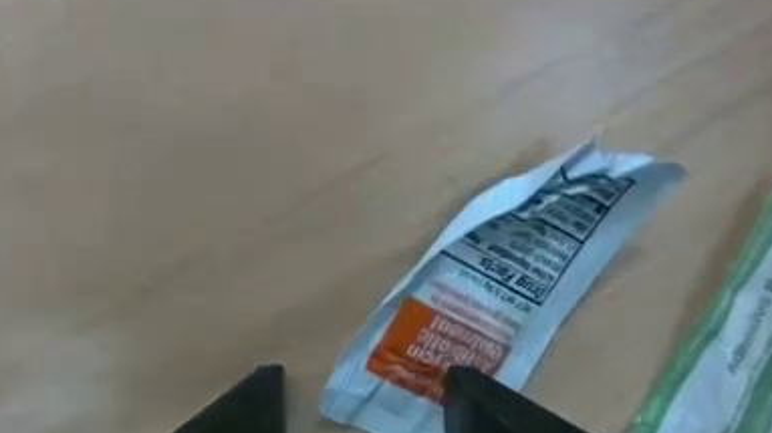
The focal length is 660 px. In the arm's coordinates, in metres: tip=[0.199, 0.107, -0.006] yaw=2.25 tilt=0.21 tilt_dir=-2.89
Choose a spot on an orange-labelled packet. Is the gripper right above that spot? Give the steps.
Orange-labelled packet: at (484, 305)
Going straight down, the gripper lands at: (364, 398)
Gap right in the image ≈ 0.020 m
Gap up in the image ≈ 0.016 m
Image right, in the arm's axes = (cos(yaw), sin(yaw)) = (cos(2.25), sin(2.25)) = (-0.628, 0.778)
Image up, in the arm's axes = (-sin(yaw), cos(yaw)) = (-0.778, -0.628)
Move = gap right · image right + gap up · image up = 0.020 · (-0.628, 0.778) + 0.016 · (-0.778, -0.628) = (-0.025, 0.006) m
Target = tip + move = (0.199, 0.107) + (-0.025, 0.006) = (0.174, 0.113) m
Length of the move = √((-0.025)² + 0.006²) = 0.026 m
Lined up (within 0.02 m)? 0.026 ≥ 0.02, so no
